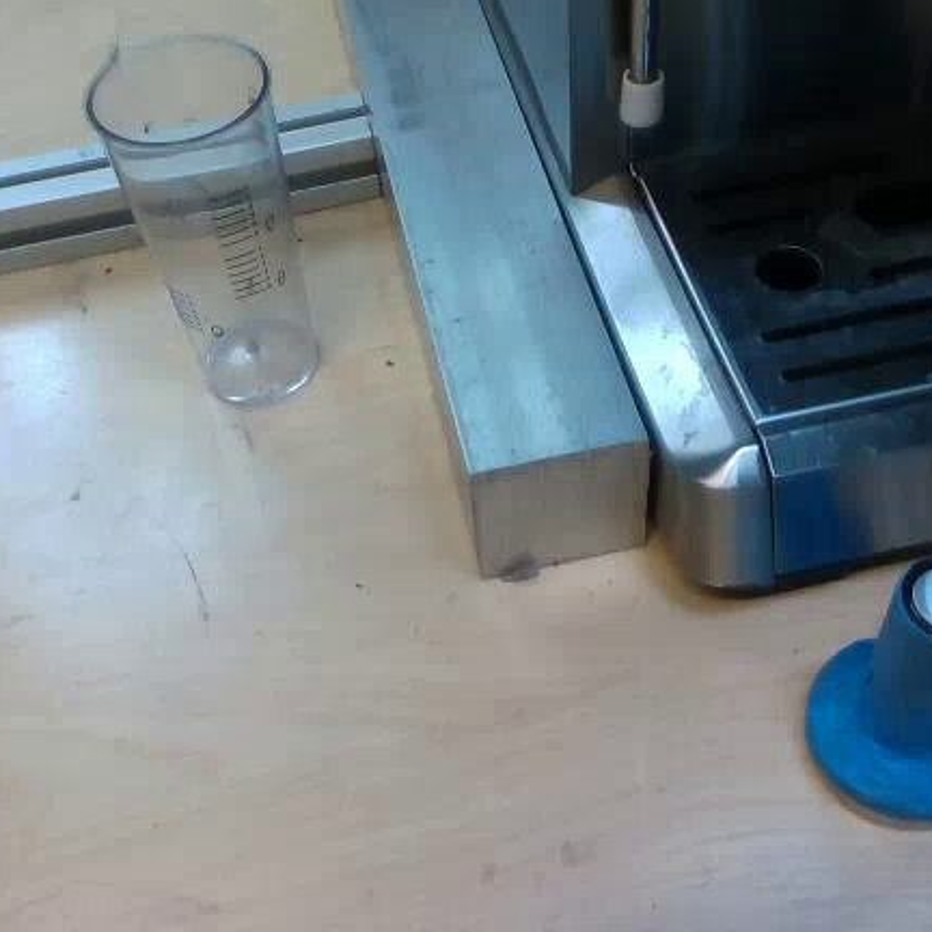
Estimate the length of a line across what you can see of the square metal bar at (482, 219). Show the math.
True span ≈ 5.2 cm
Endpoints: (399, 240), (556, 202)
Span in the image = √((556 - 399)² + (240 - 202)²) = 162 px
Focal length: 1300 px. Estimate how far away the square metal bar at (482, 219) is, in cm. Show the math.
Depth = focal length × true span / span in the image = 1300 × 5.2 / 162 = 41.7 cm
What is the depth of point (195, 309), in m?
0.413
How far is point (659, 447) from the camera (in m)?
0.356
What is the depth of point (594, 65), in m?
0.389
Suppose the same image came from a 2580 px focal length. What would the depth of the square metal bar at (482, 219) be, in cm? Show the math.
Depth = focal length × true span / span in the image = 2580 × 5.2 / 162 = 82.8 cm
